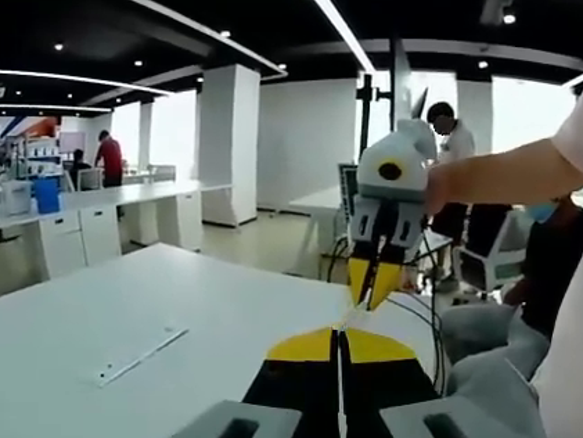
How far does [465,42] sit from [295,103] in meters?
3.222

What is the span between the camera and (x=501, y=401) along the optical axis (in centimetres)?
26.5

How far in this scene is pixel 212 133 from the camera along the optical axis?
458.0 cm

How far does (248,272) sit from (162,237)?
2647 mm

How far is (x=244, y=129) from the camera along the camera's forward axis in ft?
15.257

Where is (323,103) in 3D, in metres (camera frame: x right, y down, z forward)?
(0.540, -2.076, 4.979)

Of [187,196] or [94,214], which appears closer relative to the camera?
[94,214]

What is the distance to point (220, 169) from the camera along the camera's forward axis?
4.592 m

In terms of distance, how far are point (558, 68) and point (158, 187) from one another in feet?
21.508

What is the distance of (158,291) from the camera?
2.826 ft

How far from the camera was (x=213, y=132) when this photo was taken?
4.559 metres

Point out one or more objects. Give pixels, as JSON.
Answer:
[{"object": "black cable", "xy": [436, 338]}, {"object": "broad white table", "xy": [22, 413]}, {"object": "clear plastic zip bag", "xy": [136, 356]}]

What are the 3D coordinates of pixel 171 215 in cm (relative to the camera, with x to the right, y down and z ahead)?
(-139.6, -1.6, 319.4)

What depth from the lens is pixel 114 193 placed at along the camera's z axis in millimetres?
2996

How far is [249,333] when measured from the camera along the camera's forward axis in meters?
0.687

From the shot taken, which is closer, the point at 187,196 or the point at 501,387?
the point at 501,387

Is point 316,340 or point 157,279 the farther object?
point 157,279

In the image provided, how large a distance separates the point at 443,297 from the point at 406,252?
2393 millimetres
